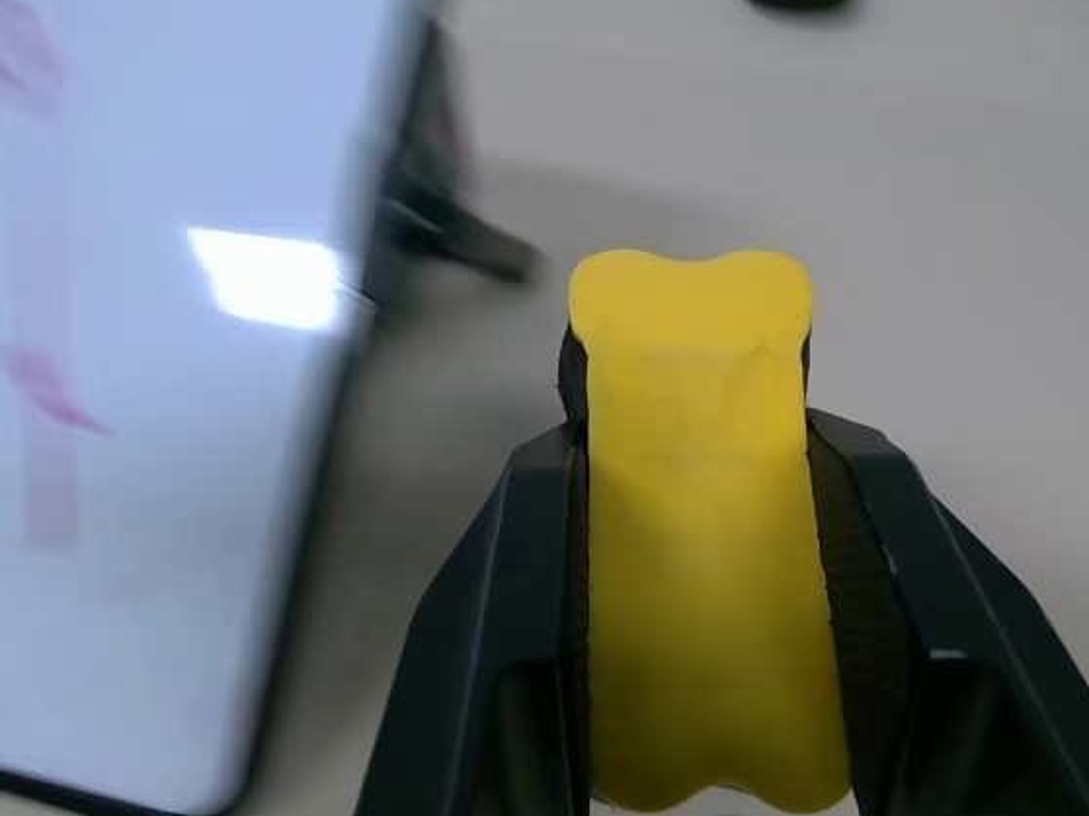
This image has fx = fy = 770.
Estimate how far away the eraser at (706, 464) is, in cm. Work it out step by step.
Real size ≈ 6.1 cm
Edges: (697, 260), (721, 785)
Apparent size = √((721 - 697)² + (785 - 260)²) = 526 px
Depth = focal length · real size / apparent size = 770 · 6.1 / 526 = 8.9 cm
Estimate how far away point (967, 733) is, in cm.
6.3
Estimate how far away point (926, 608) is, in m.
0.064
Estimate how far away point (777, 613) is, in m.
0.081
